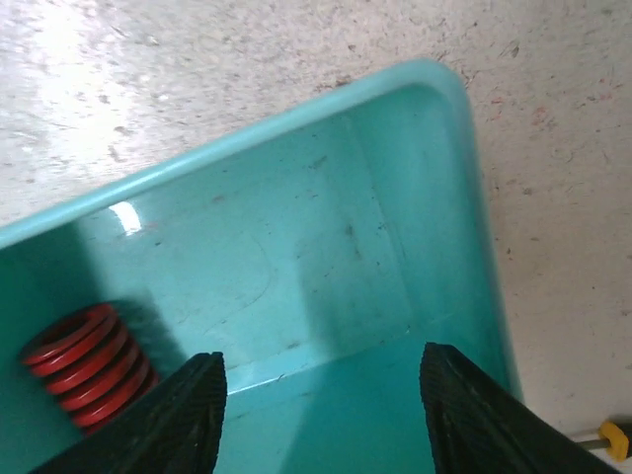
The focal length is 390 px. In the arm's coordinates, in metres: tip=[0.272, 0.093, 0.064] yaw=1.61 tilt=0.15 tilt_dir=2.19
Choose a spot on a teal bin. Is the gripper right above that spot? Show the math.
Teal bin: at (314, 244)
Spot straight below the gripper: (300, 272)
Gap right in the picture ≈ 0.005 m
Gap up in the picture ≈ 0.011 m
Picture right, in the arm's axes = (cos(yaw), sin(yaw)) = (cos(1.61), sin(1.61)) = (-0.039, 0.999)
Picture up, in the arm's axes = (-sin(yaw), cos(yaw)) = (-0.999, -0.039)
Move = gap right × picture right + gap up × picture up = 0.005 × (-0.039, 0.999) + 0.011 × (-0.999, -0.039) = (-0.011, 0.005) m
Goal = tip + move = (0.272, 0.093) + (-0.011, 0.005) = (0.261, 0.098) m
Distance to move = √((-0.011)² + 0.005²) = 0.012 m
Lined up (within 0.02 m)? 0.012 < 0.02, so yes
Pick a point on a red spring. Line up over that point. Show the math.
Red spring: at (91, 364)
Spot straight below the gripper: (300, 272)
Gap right in the picture ≈ -0.074 m
Gap up in the picture ≈ -0.023 m
Picture right, in the arm's axes = (cos(yaw), sin(yaw)) = (cos(1.61), sin(1.61)) = (-0.039, 0.999)
Picture up, in the arm's axes = (-sin(yaw), cos(yaw)) = (-0.999, -0.039)
Move = gap right × picture right + gap up × picture up = -0.074 × (-0.039, 0.999) + (-0.023) × (-0.999, -0.039) = (0.026, -0.073) m
Goal = tip + move = (0.272, 0.093) + (0.026, -0.073) = (0.298, 0.020) m
Distance to move = √(0.026² + (-0.073)²) = 0.077 m
Lined up already (within 0.02 m)? 0.077 ≥ 0.02, so no
